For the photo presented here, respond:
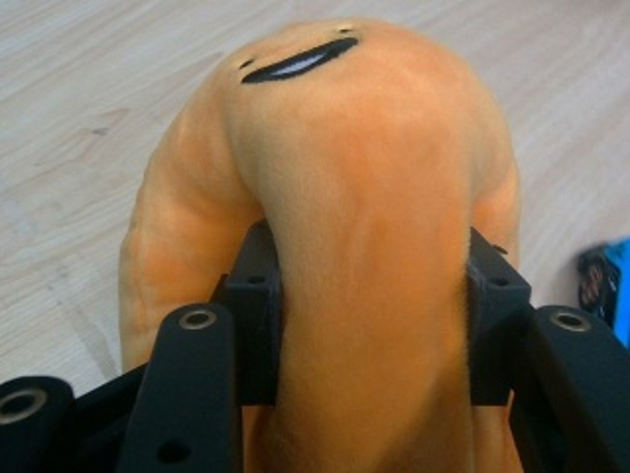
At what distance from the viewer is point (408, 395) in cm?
7.7

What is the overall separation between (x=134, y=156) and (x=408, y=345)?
0.219m

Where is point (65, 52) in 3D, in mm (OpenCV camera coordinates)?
(-171, -127, 294)

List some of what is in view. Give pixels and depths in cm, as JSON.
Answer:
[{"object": "orange plush toy", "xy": [365, 227], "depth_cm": 8.0}]

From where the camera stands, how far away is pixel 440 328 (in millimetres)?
79

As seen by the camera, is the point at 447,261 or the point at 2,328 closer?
the point at 447,261

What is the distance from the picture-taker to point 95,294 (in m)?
0.210

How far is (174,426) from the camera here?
0.167 feet

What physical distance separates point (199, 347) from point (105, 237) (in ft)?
0.604

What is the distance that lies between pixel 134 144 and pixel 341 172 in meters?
0.208

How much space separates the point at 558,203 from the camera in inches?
8.59

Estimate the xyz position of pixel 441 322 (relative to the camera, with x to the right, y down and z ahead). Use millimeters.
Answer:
(24, 16, 80)

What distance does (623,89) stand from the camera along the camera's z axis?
25.0cm

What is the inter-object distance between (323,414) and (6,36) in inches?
14.27

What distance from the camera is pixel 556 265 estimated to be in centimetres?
20.3

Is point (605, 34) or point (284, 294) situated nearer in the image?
point (284, 294)

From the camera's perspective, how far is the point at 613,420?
5.1 centimetres

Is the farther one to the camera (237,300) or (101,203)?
(101,203)
